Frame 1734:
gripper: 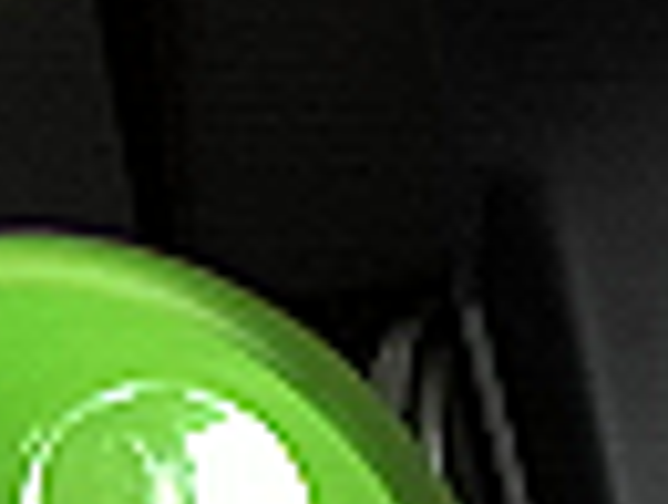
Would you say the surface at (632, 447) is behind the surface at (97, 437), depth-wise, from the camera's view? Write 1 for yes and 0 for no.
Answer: 1
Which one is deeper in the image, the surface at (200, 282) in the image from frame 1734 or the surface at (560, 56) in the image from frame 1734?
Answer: surface at (560, 56) in the image from frame 1734
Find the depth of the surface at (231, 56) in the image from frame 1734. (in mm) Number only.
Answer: 536
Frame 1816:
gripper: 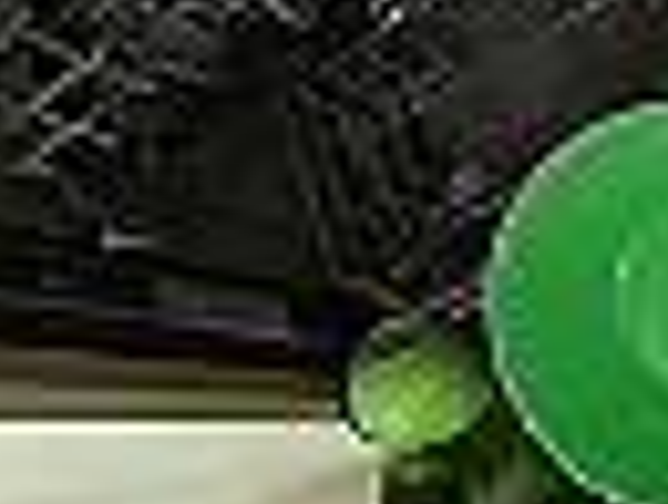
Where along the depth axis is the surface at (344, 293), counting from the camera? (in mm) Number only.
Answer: 696
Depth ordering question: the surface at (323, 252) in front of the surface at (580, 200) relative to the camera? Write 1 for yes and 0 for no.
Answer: 0
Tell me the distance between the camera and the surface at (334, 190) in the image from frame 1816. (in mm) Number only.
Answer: 722
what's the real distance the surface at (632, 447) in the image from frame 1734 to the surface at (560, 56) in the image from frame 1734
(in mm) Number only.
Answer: 166
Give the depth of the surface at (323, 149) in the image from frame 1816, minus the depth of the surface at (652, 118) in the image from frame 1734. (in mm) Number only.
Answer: 355
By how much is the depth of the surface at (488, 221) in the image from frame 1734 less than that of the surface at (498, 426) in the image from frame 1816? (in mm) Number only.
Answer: 191
